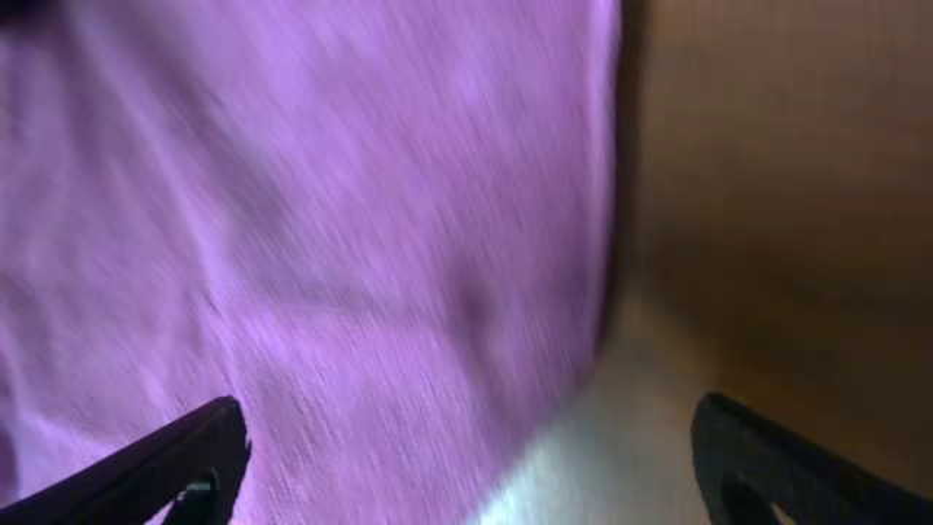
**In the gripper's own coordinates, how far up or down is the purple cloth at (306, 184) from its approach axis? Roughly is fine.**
29 mm up

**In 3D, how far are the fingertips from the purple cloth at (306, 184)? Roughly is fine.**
101 mm

